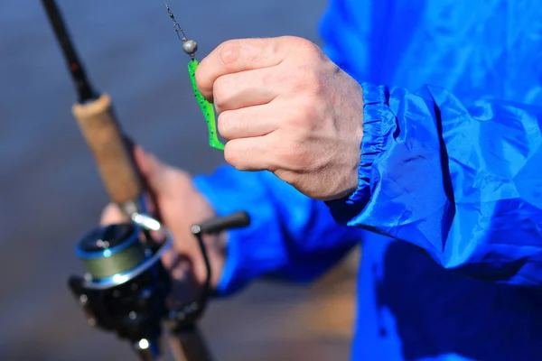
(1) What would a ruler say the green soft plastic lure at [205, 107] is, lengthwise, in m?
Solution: Around 0.060 m.
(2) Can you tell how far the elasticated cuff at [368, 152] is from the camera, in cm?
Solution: Around 67.2 cm.
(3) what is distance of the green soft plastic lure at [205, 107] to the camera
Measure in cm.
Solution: Around 70.2 cm.
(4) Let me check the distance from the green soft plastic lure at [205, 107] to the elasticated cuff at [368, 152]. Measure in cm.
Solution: Around 10.9 cm.
